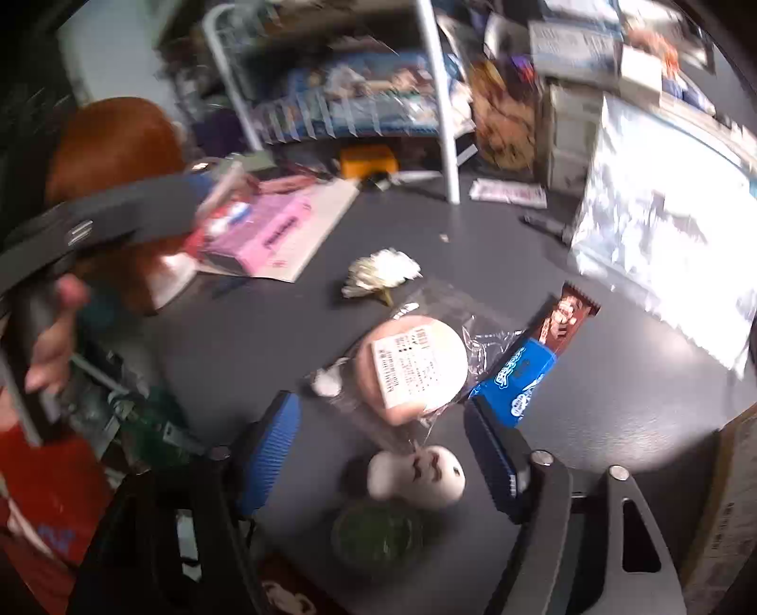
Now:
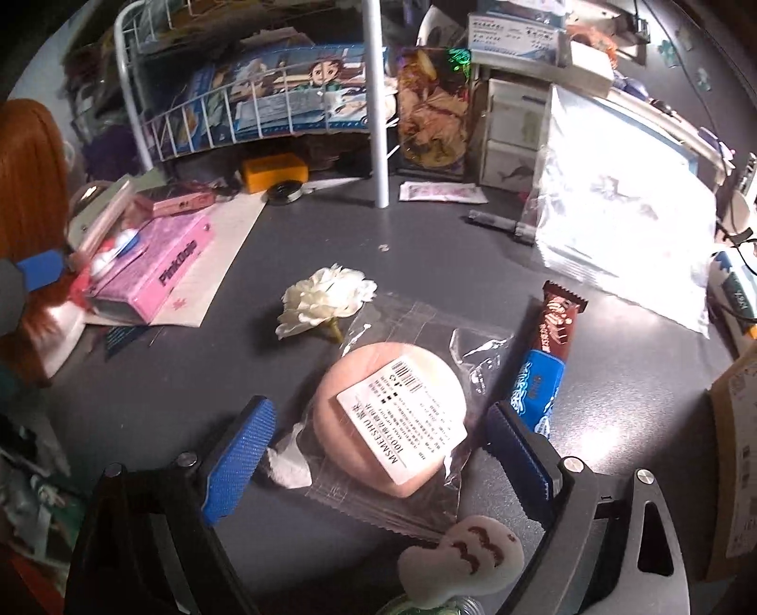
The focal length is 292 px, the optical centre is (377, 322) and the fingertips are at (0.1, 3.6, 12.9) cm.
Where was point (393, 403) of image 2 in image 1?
[406, 353]
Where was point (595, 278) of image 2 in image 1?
[628, 291]
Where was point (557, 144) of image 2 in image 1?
[606, 156]
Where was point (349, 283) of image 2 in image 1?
[398, 263]
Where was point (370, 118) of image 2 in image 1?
[439, 127]
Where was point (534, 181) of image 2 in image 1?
[585, 191]
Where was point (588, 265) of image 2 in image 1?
[623, 278]
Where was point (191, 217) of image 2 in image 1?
[293, 196]
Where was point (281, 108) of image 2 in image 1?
[368, 110]
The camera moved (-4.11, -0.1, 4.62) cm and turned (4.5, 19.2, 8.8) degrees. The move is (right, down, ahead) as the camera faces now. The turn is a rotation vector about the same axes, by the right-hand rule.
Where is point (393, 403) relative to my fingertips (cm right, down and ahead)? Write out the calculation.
In image 1: (406, 353)
Lens distortion: small
Without the rotation = (406, 353) rotated by (-4.5, -19.2, -8.8) degrees = (313, 380)
Parallax in x = 313 - 393 = -80 px
Pixels from centre = 313 - 377 = -64 px
Depth = (focal length * move right - pixels from centre * move ahead) / parallax = (292 * (-4.11) - (-64) * 4.62) / (-80) = (-1200.12 - (-295.68)) / (-80) = -904.44 / (-80) = 11.3 cm
Right of the camera = (x - centre x) * depth / focal length = (393 - 377) * 11.3 / 292 = 0.6 cm
Down from the camera = (y - centre y) * depth / focal length = (403 - 322) * 11.3 / 292 = 3.1 cm
From the fingertips = (right, down, depth) - fingertips = (0.6, 3.1, 11.3) - (0.1, 3.6, 12.9) = (0.5, -0.5, -1.6) cm
Is that point where the fingertips would close? yes
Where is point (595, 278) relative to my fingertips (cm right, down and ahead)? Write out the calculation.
In image 1: (628, 291)
Lens distortion: too large to triangulate
Estimated depth ~ 17.7 cm
Right of the camera ~ 16.8 cm
Down from the camera ~ -3.4 cm
From the fingertips = (right, down, depth) - fingertips = (16.8, -3.4, 17.7) - (0.1, 3.6, 12.9) = (16.7, -7.0, 4.8) cm
Is that point where the fingertips would close? no
